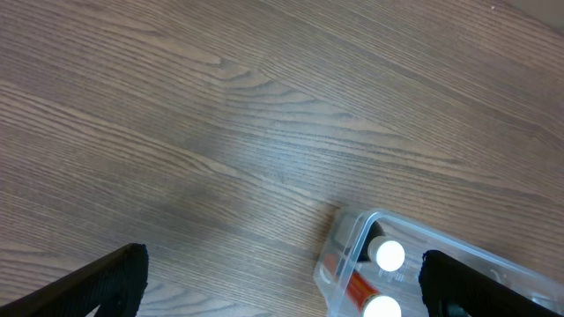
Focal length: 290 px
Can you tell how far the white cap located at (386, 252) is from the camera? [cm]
27.3 cm
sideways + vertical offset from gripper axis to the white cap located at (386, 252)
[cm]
9.9 cm right; 12.8 cm down
